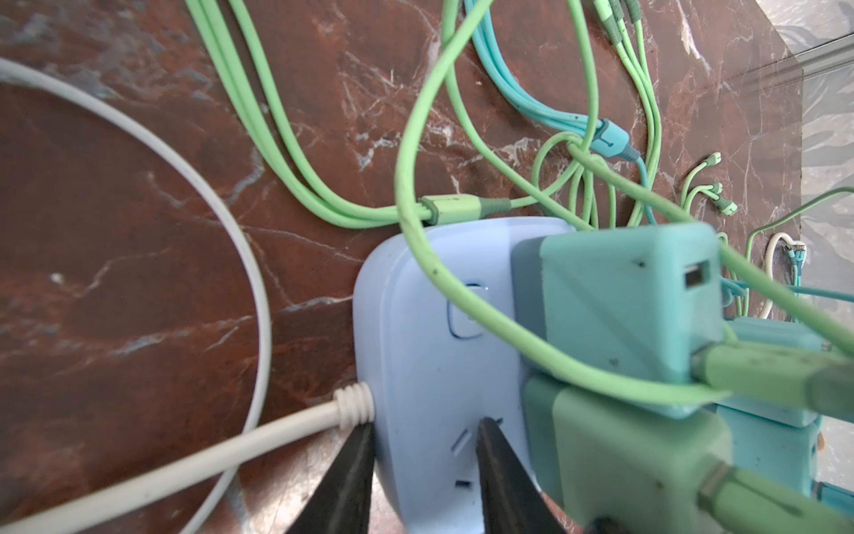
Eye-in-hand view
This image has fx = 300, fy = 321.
If the photo were rotated 180 degrees, which side of the blue socket at [402, 346] would the teal plug at [619, 296] be on, right or left?
Answer: left
Counting everything to the gripper's left as seen by the camera, is the teal plug at [619, 296] one of the things counted?
Answer: no
